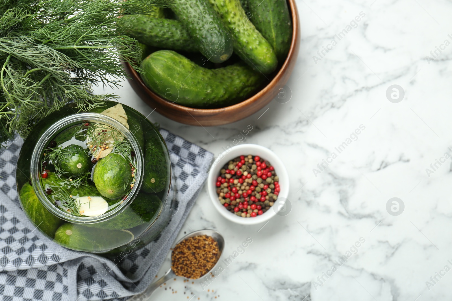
Going straight from the green cucumber located at [198, 81] to the glass jar rim located at [46, 142] covers 0.161 meters.
Seen from the camera, the white ceramic bowl located at [247, 152] lies at a depth of 0.530 meters.
The camera is separated from the pickling jar with cucumbers located at [96, 178] by 0.375 meters.
